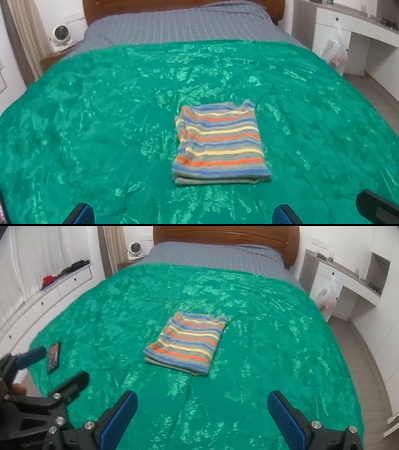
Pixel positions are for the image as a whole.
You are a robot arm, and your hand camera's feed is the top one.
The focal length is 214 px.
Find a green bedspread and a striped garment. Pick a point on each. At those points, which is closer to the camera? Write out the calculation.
Green bedspread: pixel (115, 129), depth ≈ 53.6 cm
Striped garment: pixel (219, 144), depth ≈ 44.0 cm
Compare the depths: 44.0 < 53.6
Closer to the camera: striped garment
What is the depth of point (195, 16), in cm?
139.3
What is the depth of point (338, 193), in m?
0.336
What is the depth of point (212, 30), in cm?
125.3
